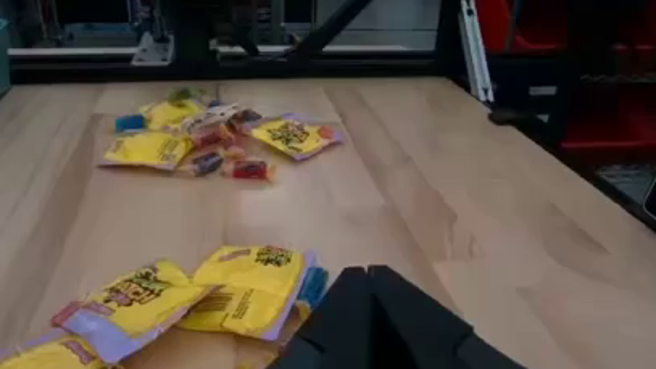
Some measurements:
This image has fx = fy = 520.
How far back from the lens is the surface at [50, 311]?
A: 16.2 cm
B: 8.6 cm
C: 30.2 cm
C: 30.2 cm
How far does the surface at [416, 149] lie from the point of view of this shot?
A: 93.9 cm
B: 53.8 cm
B: 53.8 cm
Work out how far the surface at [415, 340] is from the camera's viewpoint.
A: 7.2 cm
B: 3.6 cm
A: 7.2 cm
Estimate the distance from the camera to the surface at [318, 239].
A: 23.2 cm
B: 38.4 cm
B: 38.4 cm
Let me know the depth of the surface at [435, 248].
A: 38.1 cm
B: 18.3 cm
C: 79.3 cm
A: 38.1 cm
